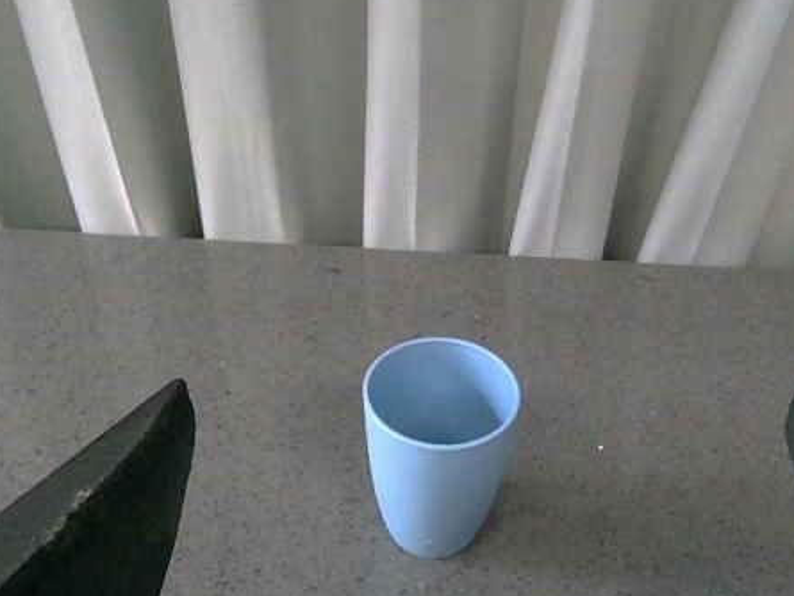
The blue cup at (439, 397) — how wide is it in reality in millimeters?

69 millimeters.

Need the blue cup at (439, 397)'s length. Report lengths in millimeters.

118 millimeters.

